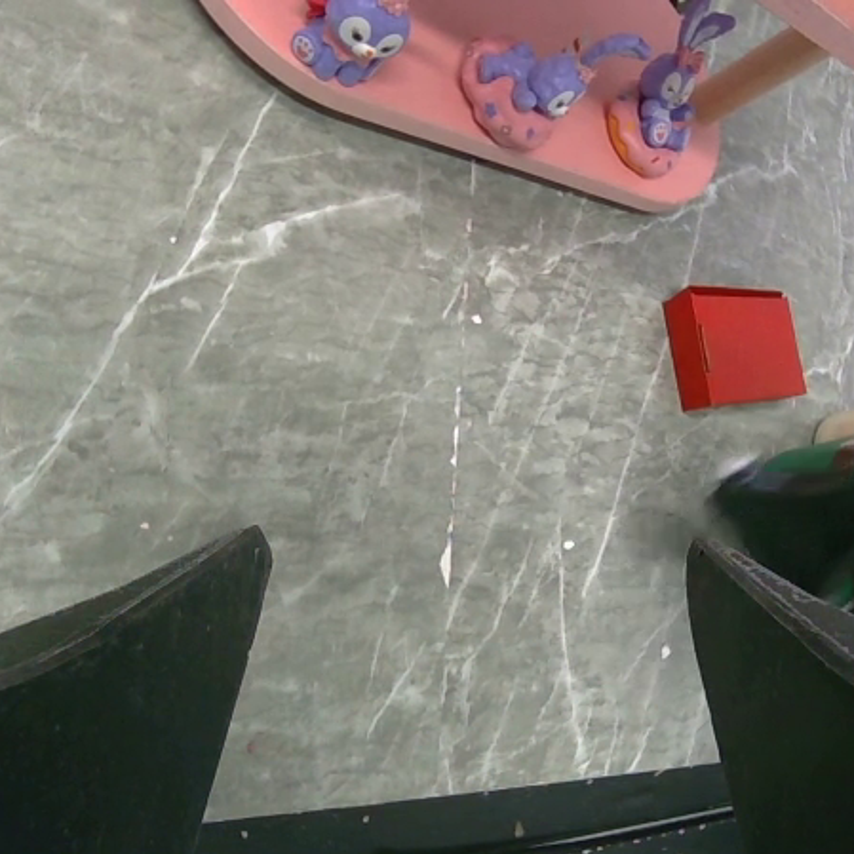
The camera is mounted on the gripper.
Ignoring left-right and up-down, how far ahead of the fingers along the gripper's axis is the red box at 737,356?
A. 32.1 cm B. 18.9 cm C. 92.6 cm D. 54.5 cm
A
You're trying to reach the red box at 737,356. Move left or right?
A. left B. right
B
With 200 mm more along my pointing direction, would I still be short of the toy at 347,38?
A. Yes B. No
A
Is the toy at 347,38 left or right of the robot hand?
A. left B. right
A
